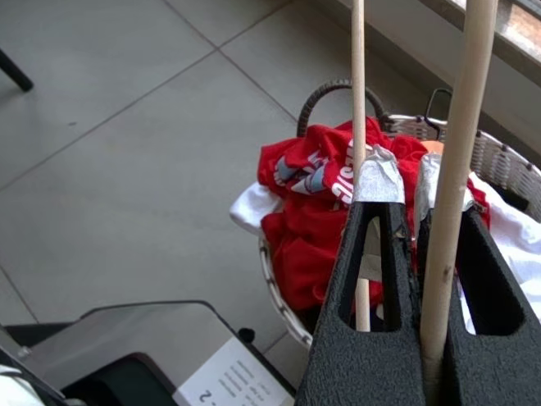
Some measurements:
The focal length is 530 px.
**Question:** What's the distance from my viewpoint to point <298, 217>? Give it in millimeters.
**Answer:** around 568 mm

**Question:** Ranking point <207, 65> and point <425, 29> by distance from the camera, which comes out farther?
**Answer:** point <207, 65>

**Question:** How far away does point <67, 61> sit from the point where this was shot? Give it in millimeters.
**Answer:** around 1267 mm

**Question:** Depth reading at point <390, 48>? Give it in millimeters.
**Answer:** around 1080 mm

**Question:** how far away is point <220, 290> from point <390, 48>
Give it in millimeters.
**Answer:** around 591 mm

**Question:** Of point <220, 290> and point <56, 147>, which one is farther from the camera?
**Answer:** point <56, 147>

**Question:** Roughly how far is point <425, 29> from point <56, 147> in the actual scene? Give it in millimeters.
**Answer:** around 769 mm

